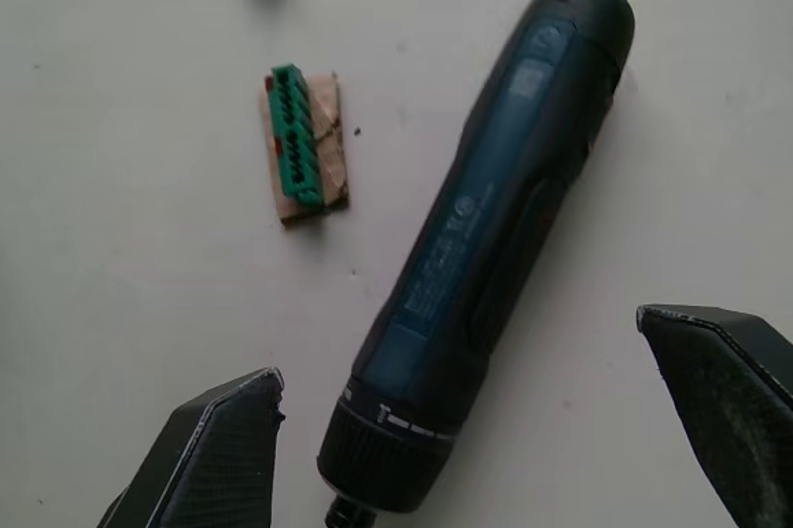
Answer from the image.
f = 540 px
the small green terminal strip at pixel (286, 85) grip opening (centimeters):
1.3
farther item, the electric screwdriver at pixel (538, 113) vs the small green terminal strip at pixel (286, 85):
small green terminal strip
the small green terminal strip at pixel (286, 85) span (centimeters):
4.6
